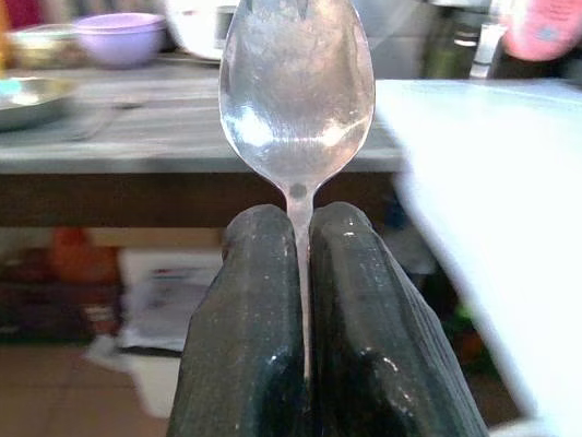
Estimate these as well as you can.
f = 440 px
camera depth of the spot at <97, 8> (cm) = 82.7
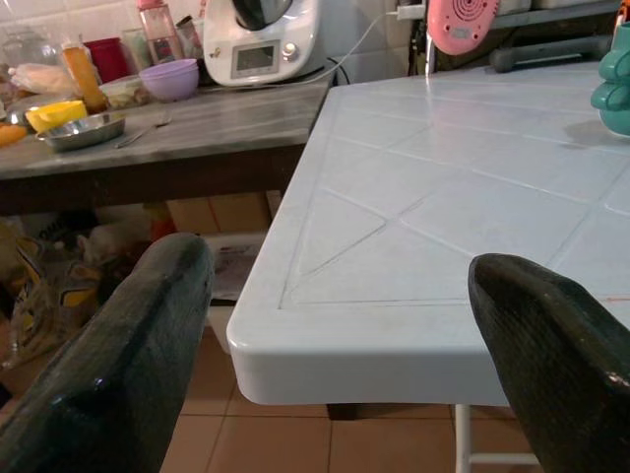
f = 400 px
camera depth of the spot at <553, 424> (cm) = 6.9
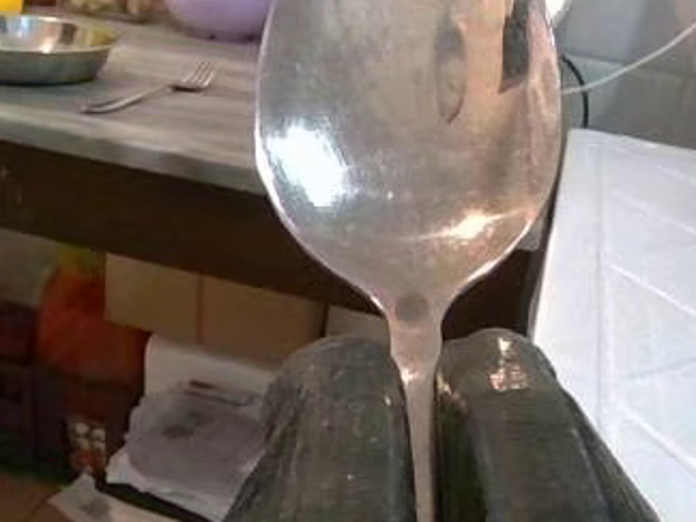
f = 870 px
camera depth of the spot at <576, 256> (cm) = 49.1
